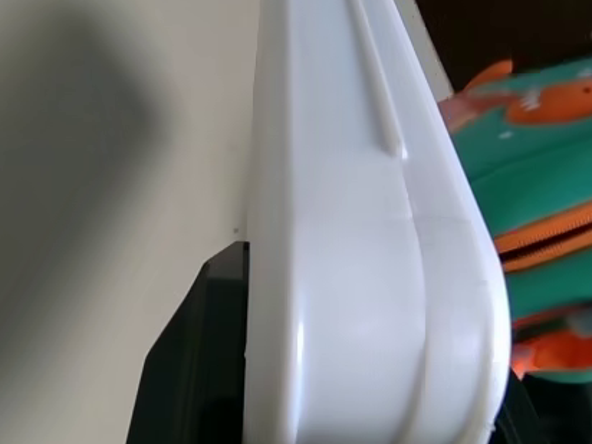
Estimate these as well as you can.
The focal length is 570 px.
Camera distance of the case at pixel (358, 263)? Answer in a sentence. Its depth is about 3.0 inches.
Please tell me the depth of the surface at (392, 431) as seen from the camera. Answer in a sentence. I'd say 2.8 inches.
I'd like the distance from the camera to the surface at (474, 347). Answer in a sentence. I'd say 2.8 inches.
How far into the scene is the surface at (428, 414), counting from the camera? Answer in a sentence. The camera is 2.8 inches from the surface at (428, 414).
